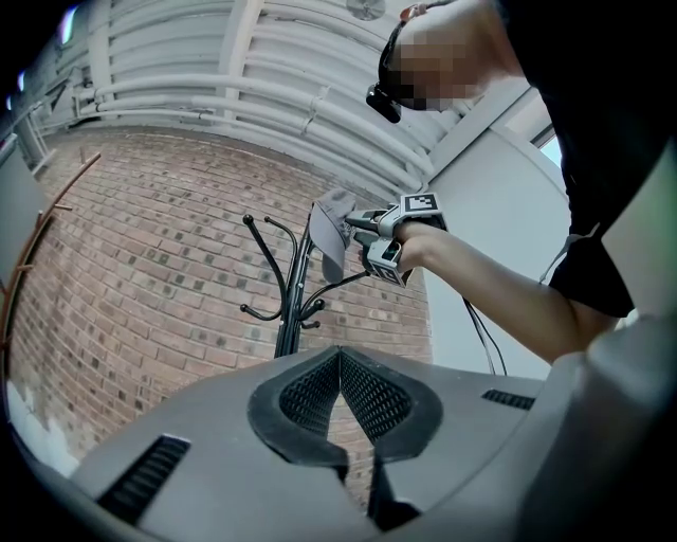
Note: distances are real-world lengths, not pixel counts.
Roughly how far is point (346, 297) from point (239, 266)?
1.689 feet

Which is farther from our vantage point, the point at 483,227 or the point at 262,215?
the point at 483,227

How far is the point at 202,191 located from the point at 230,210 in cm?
21.9

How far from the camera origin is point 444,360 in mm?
822

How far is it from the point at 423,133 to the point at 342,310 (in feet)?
5.474

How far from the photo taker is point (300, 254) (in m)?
0.457

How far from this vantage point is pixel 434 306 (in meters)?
1.029

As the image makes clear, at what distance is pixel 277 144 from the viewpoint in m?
1.011

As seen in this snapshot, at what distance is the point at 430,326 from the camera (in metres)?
0.986

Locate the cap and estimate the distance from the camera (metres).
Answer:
[331, 228], 0.344 metres

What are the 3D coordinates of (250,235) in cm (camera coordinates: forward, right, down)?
(69.0, -40.8, -15.9)

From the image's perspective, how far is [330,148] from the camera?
1078 mm

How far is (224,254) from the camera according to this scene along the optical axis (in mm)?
602

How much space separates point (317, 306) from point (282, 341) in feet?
0.393

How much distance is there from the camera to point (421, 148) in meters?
1.218

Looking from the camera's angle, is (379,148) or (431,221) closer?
(431,221)

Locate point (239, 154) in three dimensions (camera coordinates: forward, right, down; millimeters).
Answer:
(865, -675, -802)

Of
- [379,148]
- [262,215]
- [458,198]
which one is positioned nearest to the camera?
[262,215]
